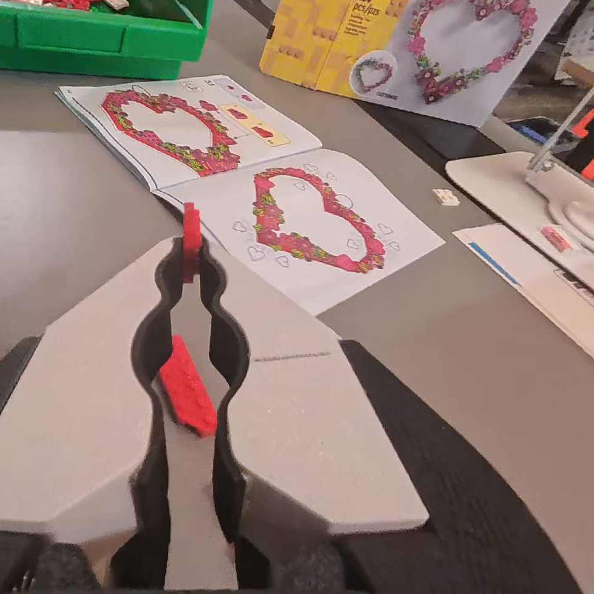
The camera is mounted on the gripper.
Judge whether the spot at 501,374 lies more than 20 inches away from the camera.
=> No.
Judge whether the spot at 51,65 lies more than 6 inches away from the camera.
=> Yes.
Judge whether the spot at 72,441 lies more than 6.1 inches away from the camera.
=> No.
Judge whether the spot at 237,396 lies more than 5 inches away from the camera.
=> No.
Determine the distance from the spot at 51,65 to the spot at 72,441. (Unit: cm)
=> 37.2 centimeters.
